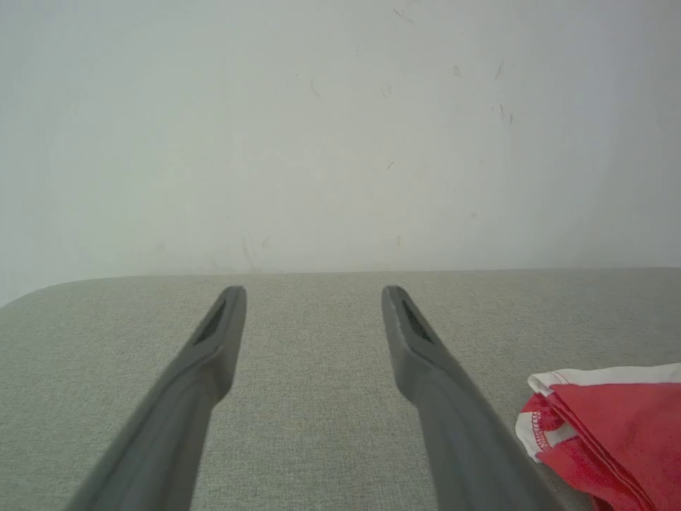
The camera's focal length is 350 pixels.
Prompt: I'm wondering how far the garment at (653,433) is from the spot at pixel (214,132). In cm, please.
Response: 55.5cm

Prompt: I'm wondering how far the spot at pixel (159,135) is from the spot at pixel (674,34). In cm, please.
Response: 78.3cm

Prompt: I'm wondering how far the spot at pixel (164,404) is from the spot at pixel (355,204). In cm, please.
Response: 53.0cm

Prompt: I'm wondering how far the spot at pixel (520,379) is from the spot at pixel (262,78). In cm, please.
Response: 47.4cm

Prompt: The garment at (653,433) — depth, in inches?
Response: 7.7in

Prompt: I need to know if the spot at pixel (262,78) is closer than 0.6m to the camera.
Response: Yes

